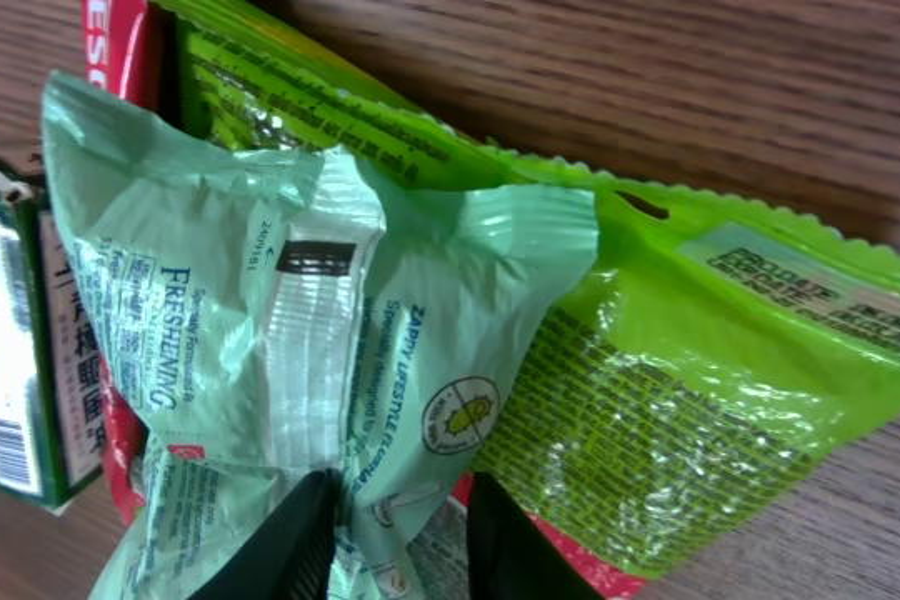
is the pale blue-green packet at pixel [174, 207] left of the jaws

Yes

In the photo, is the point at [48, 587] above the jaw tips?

No

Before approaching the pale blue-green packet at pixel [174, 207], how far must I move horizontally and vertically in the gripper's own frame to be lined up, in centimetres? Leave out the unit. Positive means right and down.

-3.6, -4.9

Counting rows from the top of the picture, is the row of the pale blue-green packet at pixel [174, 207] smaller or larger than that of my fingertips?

Smaller

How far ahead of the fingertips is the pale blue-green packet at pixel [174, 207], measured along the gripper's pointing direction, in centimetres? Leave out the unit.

1.2

